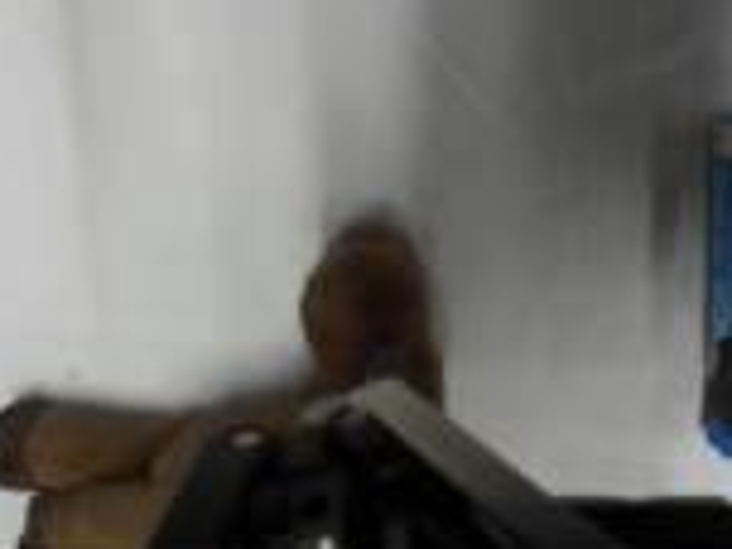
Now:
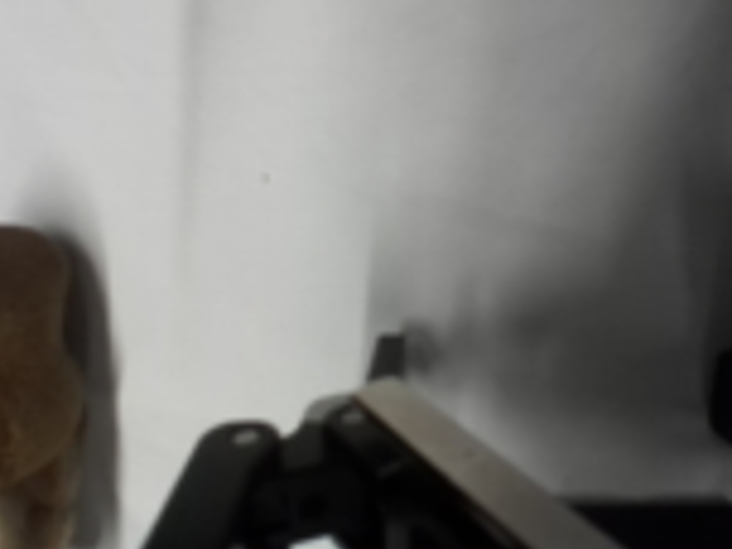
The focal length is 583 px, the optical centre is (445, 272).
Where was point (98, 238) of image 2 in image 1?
[421, 218]
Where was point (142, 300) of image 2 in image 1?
[465, 267]
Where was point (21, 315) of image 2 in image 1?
[420, 289]
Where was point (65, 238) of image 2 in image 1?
[385, 222]
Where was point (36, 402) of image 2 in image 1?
[435, 358]
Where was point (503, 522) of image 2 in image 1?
on the gripper
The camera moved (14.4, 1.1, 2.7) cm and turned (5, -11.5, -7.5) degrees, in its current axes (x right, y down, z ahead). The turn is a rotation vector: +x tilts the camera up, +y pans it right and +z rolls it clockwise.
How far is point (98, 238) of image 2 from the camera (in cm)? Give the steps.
In image 1: (421, 218)
Lens distortion: small
With the camera's turn undone = (421, 218) rotated by (-5, 11.5, 7.5) degrees = (542, 274)
Parallax in x = 542 - 98 = 444 px
Pixels from centre = 542 - 445 = 97 px
Depth = (focal length * move right - pixels from centre * move ahead) / parallax = (583 * 14.4 - 97 * 2.7) / 444 = (8395.2 - 261.9) / 444 = 8133.3 / 444 = 18.3 cm
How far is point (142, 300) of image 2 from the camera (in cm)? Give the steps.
In image 1: (465, 267)
Lens distortion: small
With the camera's turn undone = (465, 267) rotated by (-5, 11.5, 7.5) degrees = (582, 329)
Parallax in x = 582 - 142 = 440 px
Pixels from centre = 582 - 445 = 137 px
Depth = (focal length * move right - pixels from centre * move ahead) / parallax = (583 * 14.4 - 137 * 2.7) / 440 = (8395.2 - 369.9) / 440 = 8025.3 / 440 = 18.2 cm
